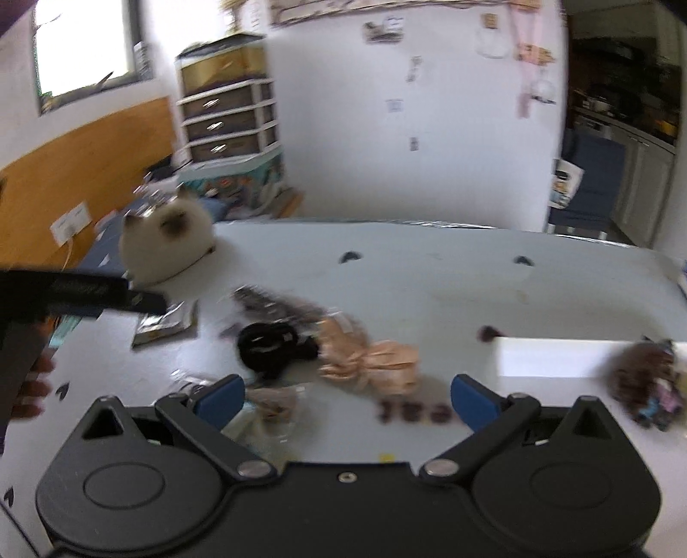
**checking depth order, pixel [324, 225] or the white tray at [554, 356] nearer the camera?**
The white tray at [554, 356]

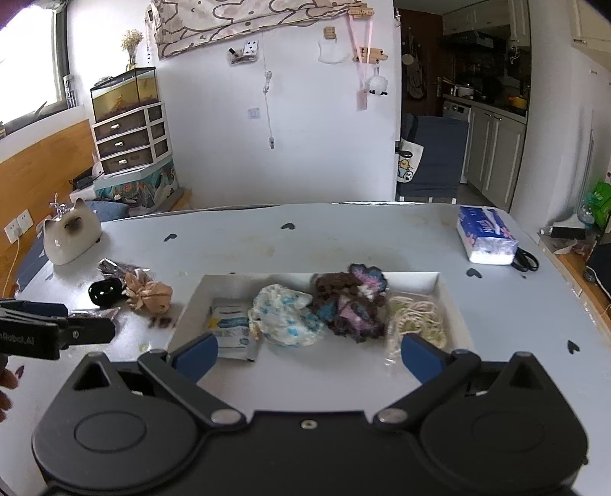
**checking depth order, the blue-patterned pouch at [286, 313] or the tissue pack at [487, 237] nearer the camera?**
The blue-patterned pouch

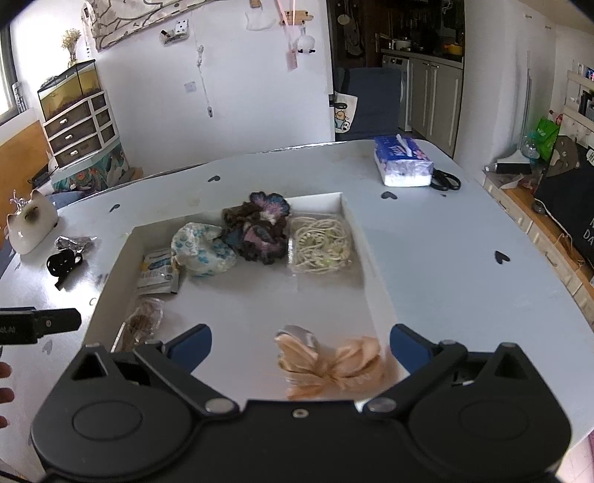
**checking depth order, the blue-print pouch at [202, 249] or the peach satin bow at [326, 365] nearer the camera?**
The peach satin bow

